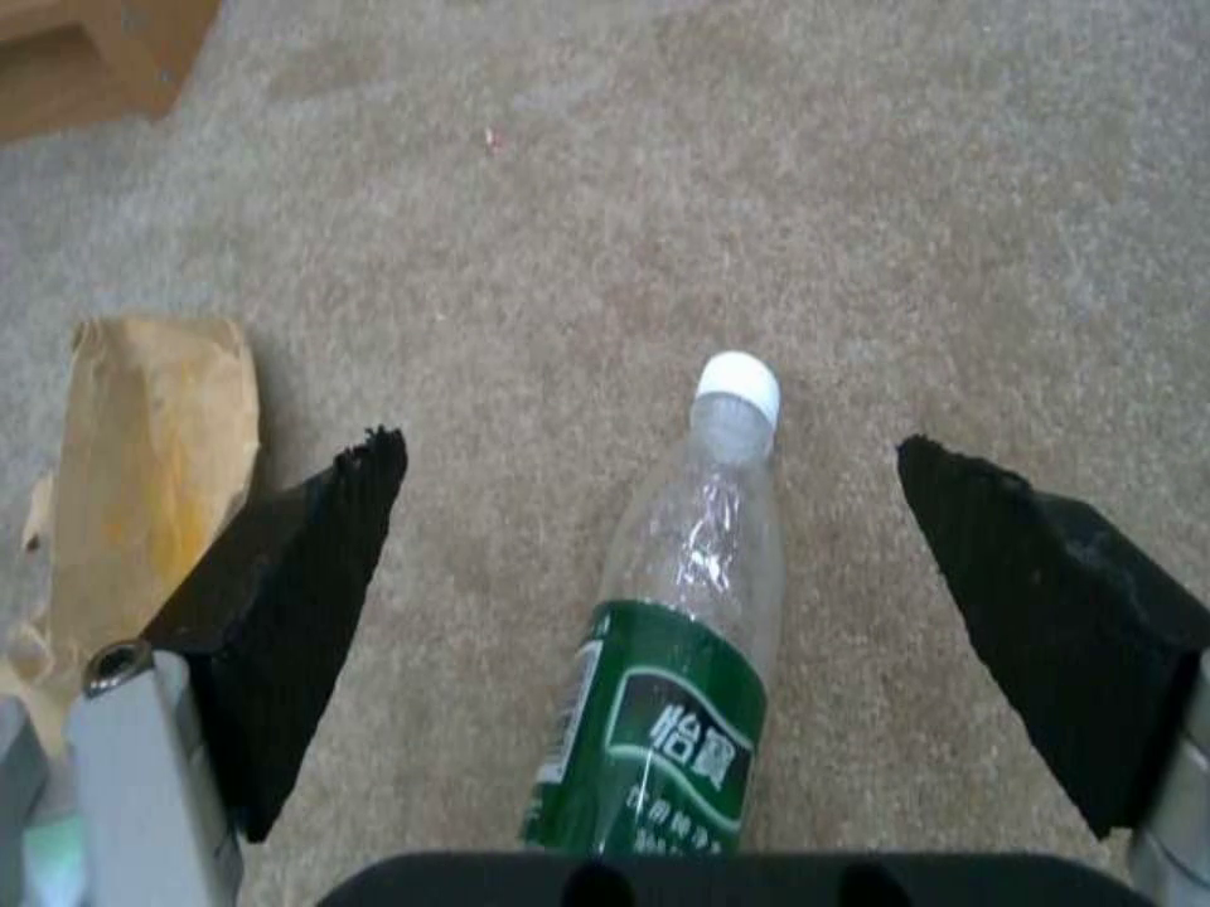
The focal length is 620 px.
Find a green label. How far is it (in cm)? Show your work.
Location: (644, 770)
Endpoints: (559, 717), (754, 758)
Size in the image = sqrt((754 - 559)**2 + (758 - 717)**2) = 199 px
Physical size ~ 5.4 cm
Distance = focal length * physical size / size in the image = 620 * 5.4 / 199 = 16.8 cm
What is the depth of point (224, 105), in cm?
44.8
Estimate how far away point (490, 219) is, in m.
0.35
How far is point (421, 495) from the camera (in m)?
0.28
